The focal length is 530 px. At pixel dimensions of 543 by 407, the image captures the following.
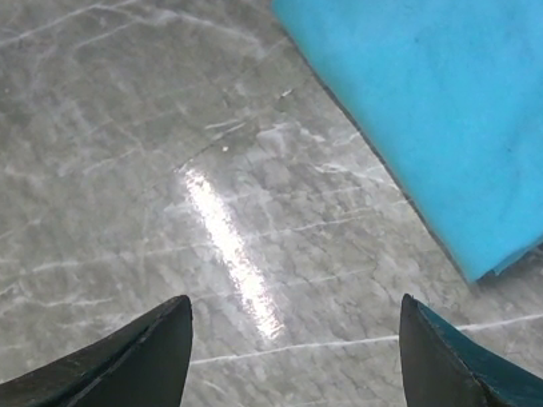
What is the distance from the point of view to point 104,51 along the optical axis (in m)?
0.423

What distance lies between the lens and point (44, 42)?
0.448m

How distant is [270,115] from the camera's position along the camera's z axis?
1.183 feet

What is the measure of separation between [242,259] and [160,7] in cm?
20.8

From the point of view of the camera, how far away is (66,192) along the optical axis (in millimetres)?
405

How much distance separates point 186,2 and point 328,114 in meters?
0.149

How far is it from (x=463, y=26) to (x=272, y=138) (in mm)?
135

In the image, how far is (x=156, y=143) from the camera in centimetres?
38.7

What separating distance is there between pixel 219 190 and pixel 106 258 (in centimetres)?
9.7

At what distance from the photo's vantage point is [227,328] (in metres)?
0.335

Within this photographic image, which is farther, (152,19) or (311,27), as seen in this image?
(152,19)

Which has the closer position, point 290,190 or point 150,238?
point 290,190

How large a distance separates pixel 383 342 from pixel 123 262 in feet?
0.619

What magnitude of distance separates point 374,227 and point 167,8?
0.233m

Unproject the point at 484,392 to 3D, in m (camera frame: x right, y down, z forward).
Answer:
(0.033, 0.029, 0.077)

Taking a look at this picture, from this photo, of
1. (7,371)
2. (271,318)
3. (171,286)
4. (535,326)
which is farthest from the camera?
(7,371)

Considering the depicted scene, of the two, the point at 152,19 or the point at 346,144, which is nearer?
the point at 346,144

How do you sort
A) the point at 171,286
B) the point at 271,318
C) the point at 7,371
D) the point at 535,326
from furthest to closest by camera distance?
the point at 7,371
the point at 171,286
the point at 271,318
the point at 535,326

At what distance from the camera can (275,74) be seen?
0.366 m

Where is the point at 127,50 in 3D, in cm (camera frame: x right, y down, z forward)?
(-10.8, -11.5, 41.6)

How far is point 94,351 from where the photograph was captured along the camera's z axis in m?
0.104

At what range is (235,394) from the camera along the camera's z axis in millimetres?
322

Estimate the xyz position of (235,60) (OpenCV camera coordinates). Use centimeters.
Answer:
(-2.5, -10.0, 38.0)
